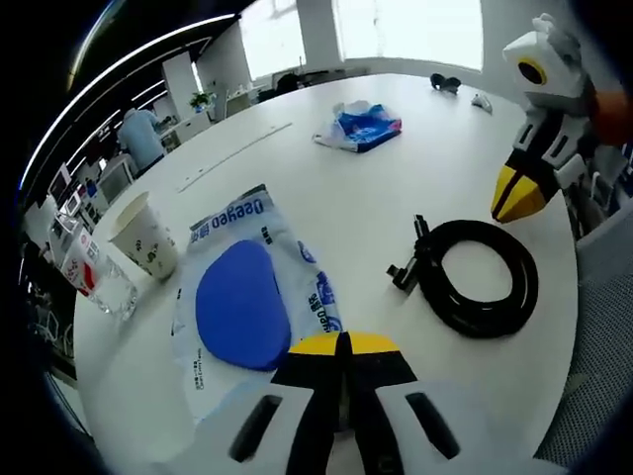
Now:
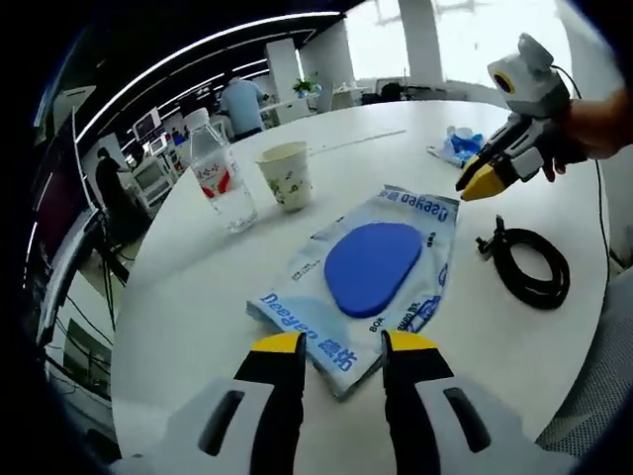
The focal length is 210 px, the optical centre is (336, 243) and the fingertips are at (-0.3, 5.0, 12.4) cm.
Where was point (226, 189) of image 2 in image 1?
[94, 282]
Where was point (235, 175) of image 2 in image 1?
[96, 262]
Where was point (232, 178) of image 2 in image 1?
[94, 267]
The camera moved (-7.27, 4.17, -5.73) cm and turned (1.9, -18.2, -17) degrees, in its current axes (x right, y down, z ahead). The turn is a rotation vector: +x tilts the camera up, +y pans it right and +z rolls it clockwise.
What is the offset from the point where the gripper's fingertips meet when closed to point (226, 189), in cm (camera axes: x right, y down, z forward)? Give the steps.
Match in image 1: (94, 282)
Lens distortion: too large to triangulate
Estimated depth ≈ 22.8 cm
Right of the camera ≈ -13.6 cm
Down from the camera ≈ -6.7 cm
Offset = (right, down, depth) - fingertips = (-13.6, -6.7, 22.8) - (-0.3, 5.0, 12.4) = (-13.3, -11.7, 10.4) cm
Between the fingers? no
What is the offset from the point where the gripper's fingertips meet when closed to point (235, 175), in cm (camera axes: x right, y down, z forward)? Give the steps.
Match in image 1: (96, 262)
Lens distortion: too large to triangulate
Estimated depth ≈ 23.2 cm
Right of the camera ≈ -12.7 cm
Down from the camera ≈ -8.6 cm
Offset = (right, down, depth) - fingertips = (-12.7, -8.6, 23.2) - (-0.3, 5.0, 12.4) = (-12.4, -13.6, 10.8) cm
Between the fingers? no
